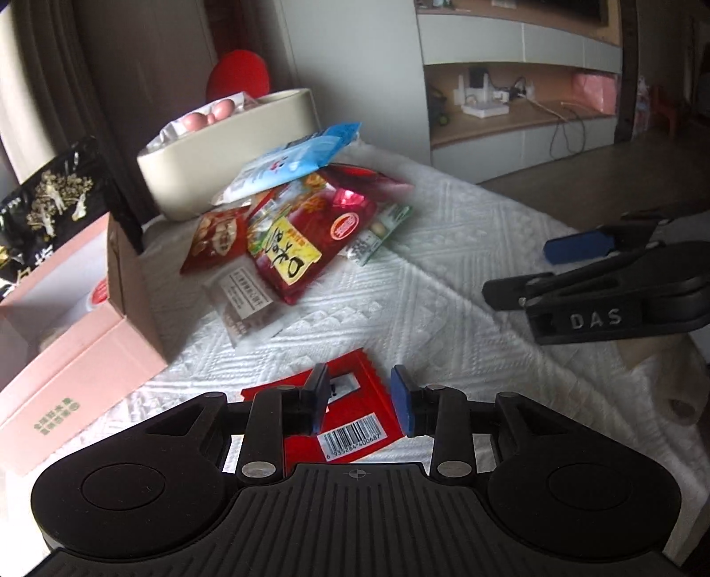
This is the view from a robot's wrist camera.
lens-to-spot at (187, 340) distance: 21.7 cm
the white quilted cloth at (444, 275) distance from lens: 22.1 cm
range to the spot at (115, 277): 18.7 cm
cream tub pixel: (231, 147)
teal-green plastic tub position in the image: not visible
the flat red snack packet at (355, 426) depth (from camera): 15.3 cm
